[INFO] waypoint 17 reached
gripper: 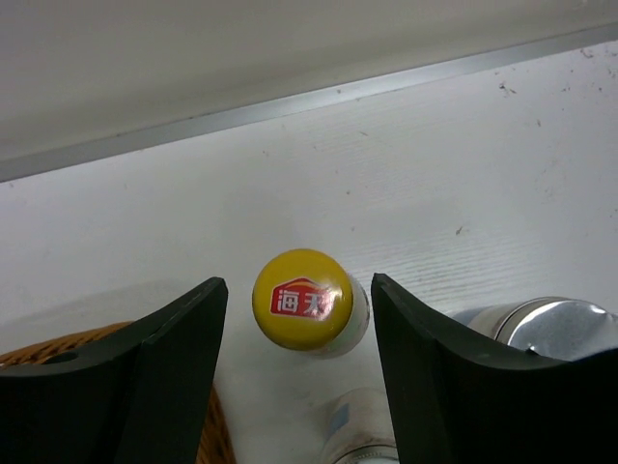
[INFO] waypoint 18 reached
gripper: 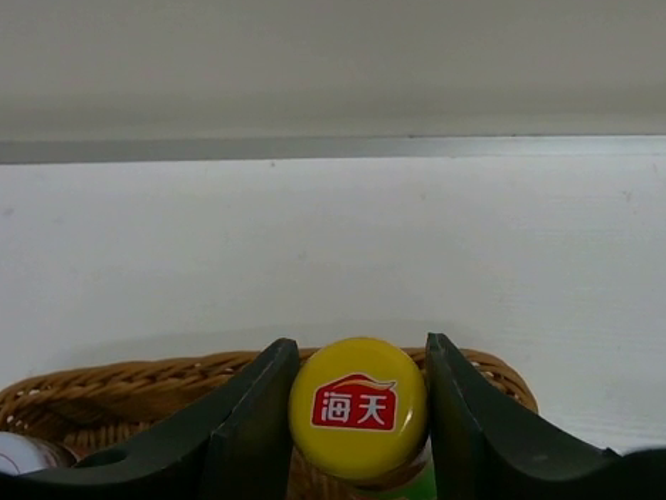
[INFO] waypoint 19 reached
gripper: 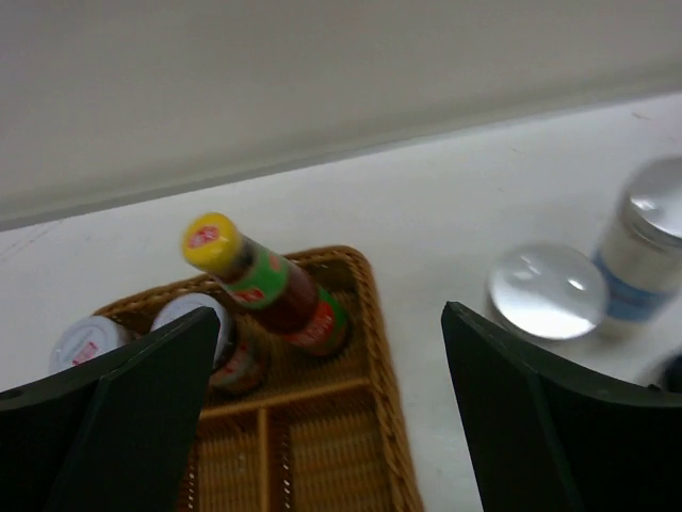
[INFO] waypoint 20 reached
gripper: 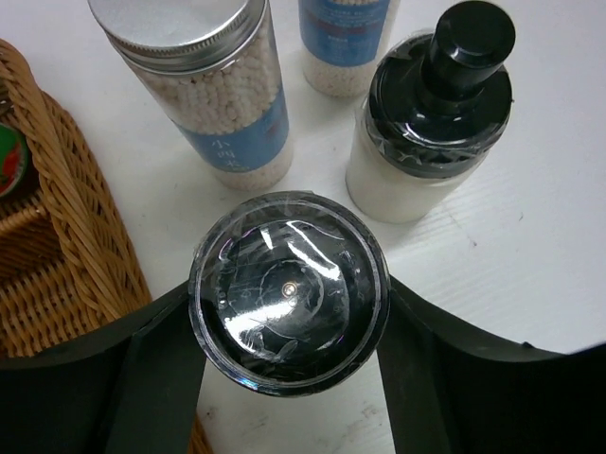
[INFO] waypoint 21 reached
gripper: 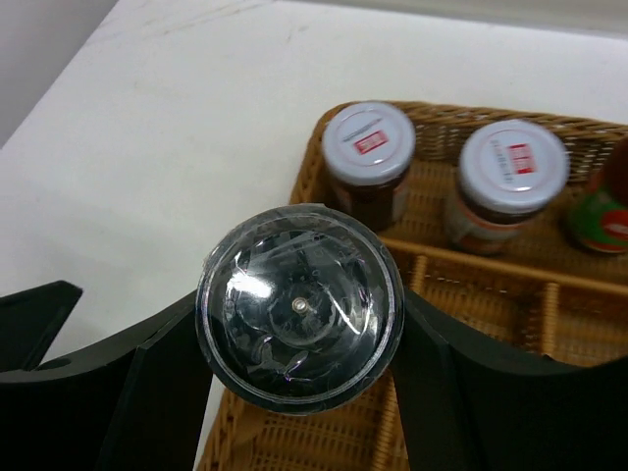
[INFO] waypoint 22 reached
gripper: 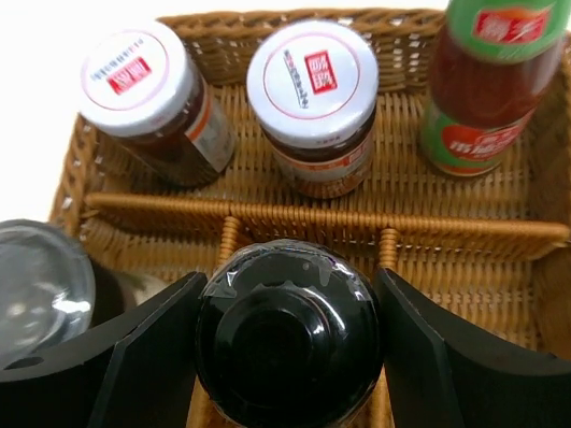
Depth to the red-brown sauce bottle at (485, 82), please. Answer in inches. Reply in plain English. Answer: Roughly 6.2 in from the viewpoint.
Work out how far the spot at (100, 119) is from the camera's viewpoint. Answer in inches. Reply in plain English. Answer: Looks like 8.2 in.
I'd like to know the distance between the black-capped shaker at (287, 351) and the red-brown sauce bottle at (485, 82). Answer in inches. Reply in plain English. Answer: Estimated: 5.0 in.
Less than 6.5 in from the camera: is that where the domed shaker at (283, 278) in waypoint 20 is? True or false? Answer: true
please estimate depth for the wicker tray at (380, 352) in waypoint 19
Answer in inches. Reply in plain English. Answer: Roughly 12.3 in from the viewpoint.
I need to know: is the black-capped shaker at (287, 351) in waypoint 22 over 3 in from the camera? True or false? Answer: true
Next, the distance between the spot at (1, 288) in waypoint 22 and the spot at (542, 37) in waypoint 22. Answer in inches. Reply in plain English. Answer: I'd say 7.8 in.
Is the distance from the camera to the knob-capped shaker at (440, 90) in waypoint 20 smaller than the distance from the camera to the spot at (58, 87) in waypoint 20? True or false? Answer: true
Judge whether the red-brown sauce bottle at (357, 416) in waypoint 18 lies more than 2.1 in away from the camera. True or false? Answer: true
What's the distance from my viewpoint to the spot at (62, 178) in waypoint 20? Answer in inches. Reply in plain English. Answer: That's 7.8 in.
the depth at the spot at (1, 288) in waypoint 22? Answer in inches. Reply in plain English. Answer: That's 5.7 in.
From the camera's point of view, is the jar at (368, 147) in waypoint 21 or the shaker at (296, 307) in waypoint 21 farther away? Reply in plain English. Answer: It's the jar.
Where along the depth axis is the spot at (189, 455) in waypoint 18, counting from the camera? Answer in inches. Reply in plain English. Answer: It's 2.9 in away.
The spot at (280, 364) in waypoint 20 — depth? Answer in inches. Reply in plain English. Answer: It's 4.1 in away.
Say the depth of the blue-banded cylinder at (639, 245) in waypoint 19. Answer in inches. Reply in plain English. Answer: Around 9.4 in.
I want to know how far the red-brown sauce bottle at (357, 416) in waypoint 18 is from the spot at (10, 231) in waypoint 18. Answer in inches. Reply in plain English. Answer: Somewhere around 16.6 in.
